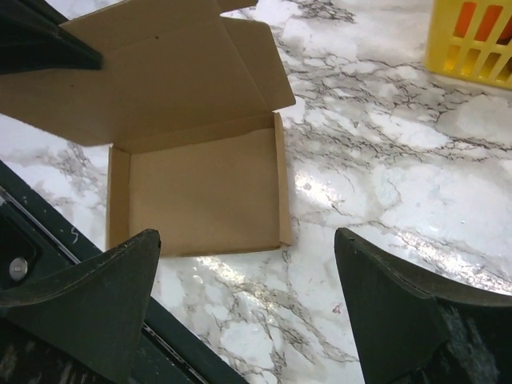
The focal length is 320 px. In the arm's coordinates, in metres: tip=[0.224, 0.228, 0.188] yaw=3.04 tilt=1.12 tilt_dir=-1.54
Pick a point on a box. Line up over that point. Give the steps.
Box: pixel (187, 90)
Going straight down, the gripper lands at: (301, 251)
Gap right in the image ≈ -0.071 m
Gap up in the image ≈ 0.129 m
Image right, in the arm's axes = (cos(yaw), sin(yaw)) = (cos(3.04), sin(3.04)) = (-0.995, 0.101)
Image up, in the arm's axes = (-sin(yaw), cos(yaw)) = (-0.101, -0.995)
Move = gap right × image right + gap up × image up = -0.071 × (-0.995, 0.101) + 0.129 × (-0.101, -0.995) = (0.058, -0.136) m
Target = tip + move = (0.224, 0.228) + (0.058, -0.136) = (0.282, 0.092) m
Length of the move = √(0.058² + (-0.136)²) = 0.148 m
Already lined up (within 0.02 m)? 0.148 ≥ 0.02, so no
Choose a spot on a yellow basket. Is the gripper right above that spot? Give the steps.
Yellow basket: pixel (470, 35)
Going straight down, the gripper lands at: (301, 251)
Gap right in the image ≈ 0.145 m
Gap up in the image ≈ 0.151 m
Image right, in the arm's axes = (cos(yaw), sin(yaw)) = (cos(3.04), sin(3.04)) = (-0.995, 0.101)
Image up, in the arm's axes = (-sin(yaw), cos(yaw)) = (-0.101, -0.995)
Move = gap right × image right + gap up × image up = 0.145 × (-0.995, 0.101) + 0.151 × (-0.101, -0.995) = (-0.160, -0.136) m
Target = tip + move = (0.224, 0.228) + (-0.160, -0.136) = (0.064, 0.092) m
Length of the move = √((-0.160)² + (-0.136)²) = 0.210 m
Lined up (within 0.02 m)? 0.210 ≥ 0.02, so no
